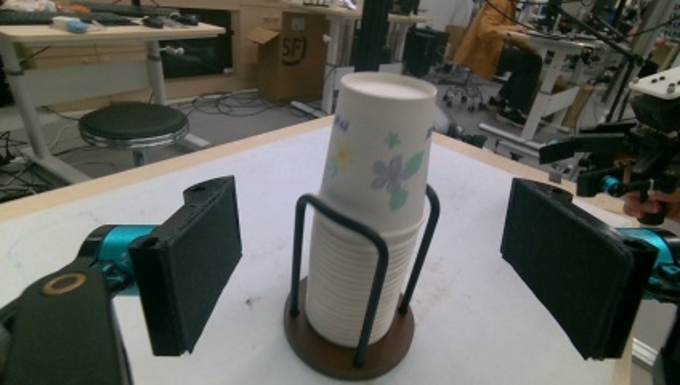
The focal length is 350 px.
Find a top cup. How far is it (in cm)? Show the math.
Pixel: (374, 183)
Edges: (368, 225), (389, 74)
Size in pixels = √((389 - 368)² + (225 - 74)²) = 152 px
True size ≈ 8.6 cm
Distance from the camera = focal length · true size / size in pixels = 350 · 8.6 / 152 = 19.8 cm
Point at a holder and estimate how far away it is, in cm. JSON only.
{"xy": [324, 356], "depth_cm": 25.1}
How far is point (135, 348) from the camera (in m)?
0.250
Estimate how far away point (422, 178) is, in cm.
20.2
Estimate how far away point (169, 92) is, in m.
2.448
